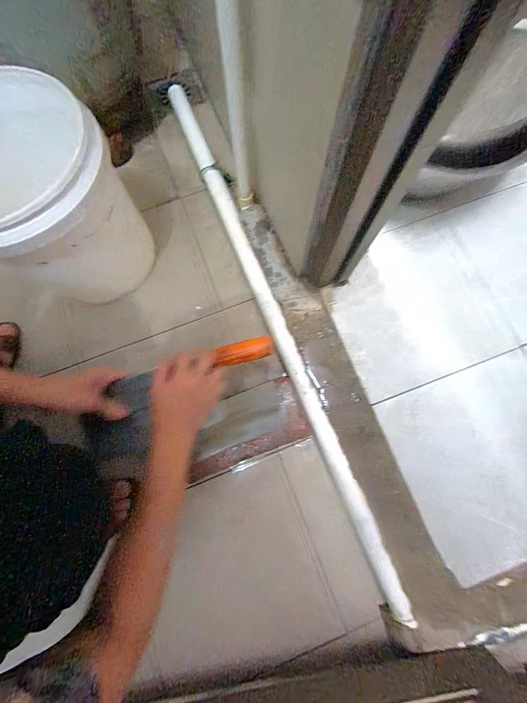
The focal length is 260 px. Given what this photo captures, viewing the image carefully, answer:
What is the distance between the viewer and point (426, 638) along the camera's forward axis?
1.241 ft

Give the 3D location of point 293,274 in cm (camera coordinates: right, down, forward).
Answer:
(5.8, -15.0, 50.1)

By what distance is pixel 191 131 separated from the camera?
2.216 ft

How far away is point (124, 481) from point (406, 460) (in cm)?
43.4

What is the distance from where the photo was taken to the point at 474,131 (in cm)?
39.2

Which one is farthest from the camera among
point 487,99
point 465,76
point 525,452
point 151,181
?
point 151,181

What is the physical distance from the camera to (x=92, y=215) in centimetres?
36.1

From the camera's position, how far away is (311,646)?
40.6 centimetres

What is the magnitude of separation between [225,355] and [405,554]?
0.428 meters

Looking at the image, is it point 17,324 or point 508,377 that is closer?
point 508,377

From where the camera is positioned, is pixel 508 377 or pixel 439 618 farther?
pixel 508 377

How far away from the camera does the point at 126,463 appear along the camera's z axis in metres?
0.339

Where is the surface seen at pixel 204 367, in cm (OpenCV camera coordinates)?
(-8.9, 2.4, 38.9)

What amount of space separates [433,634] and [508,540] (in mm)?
188

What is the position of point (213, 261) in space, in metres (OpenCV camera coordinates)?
(-0.114, -0.206, 0.584)

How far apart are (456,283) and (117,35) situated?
861mm

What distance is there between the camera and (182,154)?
62.8 cm

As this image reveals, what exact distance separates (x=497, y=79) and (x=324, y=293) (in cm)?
33.0

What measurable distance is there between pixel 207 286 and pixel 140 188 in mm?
282

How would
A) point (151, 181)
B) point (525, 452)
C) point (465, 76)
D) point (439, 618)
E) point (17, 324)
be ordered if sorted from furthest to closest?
point (151, 181)
point (17, 324)
point (525, 452)
point (439, 618)
point (465, 76)

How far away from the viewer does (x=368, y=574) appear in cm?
42.1

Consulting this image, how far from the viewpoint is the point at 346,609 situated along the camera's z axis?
424 millimetres
